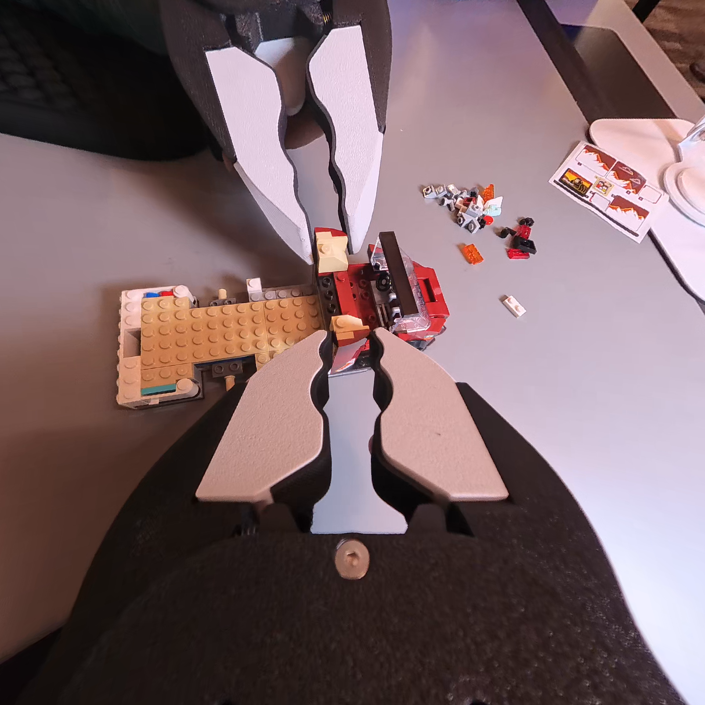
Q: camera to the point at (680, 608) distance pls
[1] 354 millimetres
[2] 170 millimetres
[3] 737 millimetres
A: 2
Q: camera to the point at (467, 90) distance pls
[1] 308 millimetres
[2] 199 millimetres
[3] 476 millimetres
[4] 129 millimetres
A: 1
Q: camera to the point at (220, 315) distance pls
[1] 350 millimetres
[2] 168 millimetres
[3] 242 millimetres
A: 2
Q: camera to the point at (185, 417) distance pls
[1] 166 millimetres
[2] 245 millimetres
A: 1
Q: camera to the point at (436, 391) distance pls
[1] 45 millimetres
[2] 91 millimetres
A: 2
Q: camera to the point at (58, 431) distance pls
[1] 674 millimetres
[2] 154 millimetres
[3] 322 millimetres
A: 2
